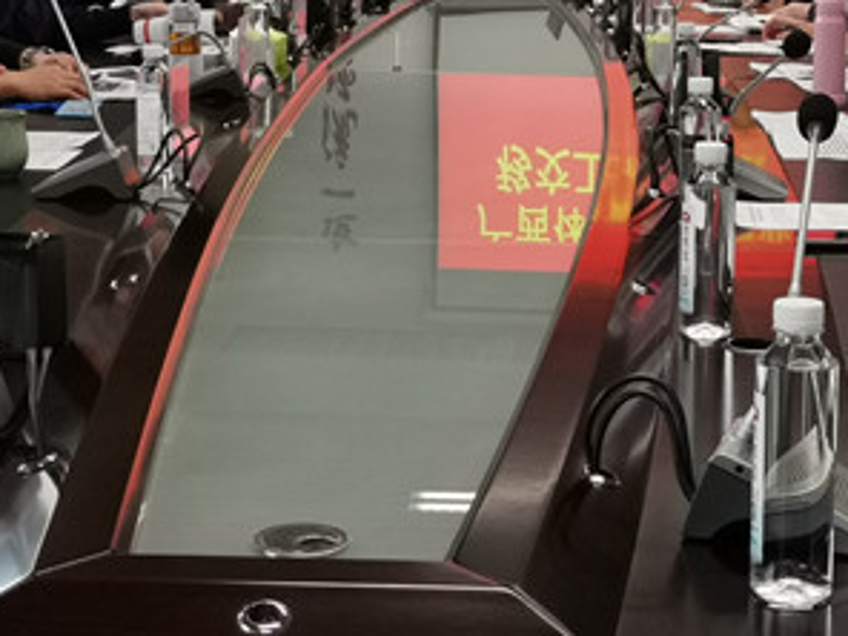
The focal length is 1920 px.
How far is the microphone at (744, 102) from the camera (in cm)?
276.2
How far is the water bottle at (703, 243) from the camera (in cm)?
190.5
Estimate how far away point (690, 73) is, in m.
3.406
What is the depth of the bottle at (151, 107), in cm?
284.5
